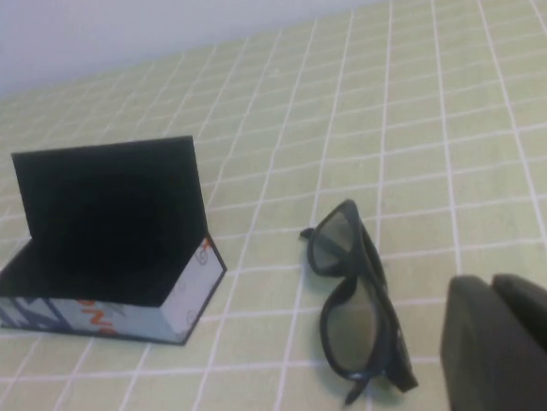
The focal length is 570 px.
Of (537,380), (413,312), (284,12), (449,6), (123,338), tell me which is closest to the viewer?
(537,380)

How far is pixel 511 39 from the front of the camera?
0.55 m

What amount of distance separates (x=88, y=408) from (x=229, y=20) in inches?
23.99

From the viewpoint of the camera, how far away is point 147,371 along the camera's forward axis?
356 millimetres

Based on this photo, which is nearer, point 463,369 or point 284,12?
point 463,369

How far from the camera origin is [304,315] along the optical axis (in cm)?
35.2

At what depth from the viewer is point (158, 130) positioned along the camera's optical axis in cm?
66.8

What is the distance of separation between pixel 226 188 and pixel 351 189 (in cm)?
12.0

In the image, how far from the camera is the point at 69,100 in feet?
2.87

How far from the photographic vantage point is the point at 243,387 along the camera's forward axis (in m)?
0.32

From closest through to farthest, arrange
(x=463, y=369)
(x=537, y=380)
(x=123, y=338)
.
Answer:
(x=537, y=380)
(x=463, y=369)
(x=123, y=338)

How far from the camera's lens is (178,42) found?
85.9 centimetres

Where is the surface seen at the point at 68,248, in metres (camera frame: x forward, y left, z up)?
(0.428, 0.154, -0.032)

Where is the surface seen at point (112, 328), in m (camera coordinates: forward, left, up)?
(0.382, 0.108, -0.083)

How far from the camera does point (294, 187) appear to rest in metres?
0.47

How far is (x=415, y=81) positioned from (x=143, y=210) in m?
0.30

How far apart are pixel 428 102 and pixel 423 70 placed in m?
0.07

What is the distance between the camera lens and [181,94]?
73.4cm

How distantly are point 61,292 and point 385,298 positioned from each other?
0.22 meters

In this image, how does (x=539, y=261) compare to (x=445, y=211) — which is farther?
(x=445, y=211)

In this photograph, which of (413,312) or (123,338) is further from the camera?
(123,338)

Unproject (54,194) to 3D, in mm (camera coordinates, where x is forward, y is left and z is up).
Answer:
(425, 162, 8)
